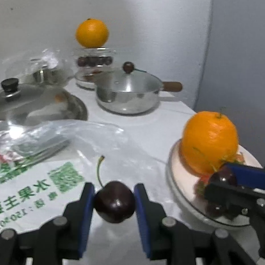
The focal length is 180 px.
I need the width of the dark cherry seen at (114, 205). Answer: 1.0 inches
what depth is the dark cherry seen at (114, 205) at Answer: 4.0 inches
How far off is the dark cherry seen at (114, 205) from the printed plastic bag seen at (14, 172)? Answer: 8.5 inches
